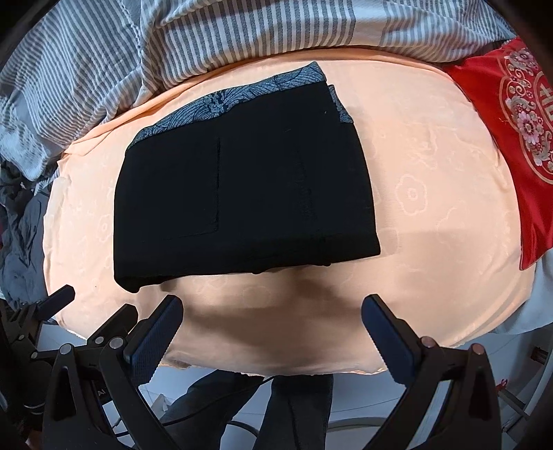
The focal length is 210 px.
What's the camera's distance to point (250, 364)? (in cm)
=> 18.9 cm
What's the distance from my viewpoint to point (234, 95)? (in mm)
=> 184 mm
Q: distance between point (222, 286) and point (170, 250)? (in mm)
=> 62 mm
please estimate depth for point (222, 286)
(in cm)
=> 20.3 cm
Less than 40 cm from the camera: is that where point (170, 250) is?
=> yep
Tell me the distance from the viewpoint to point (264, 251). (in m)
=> 0.157 m
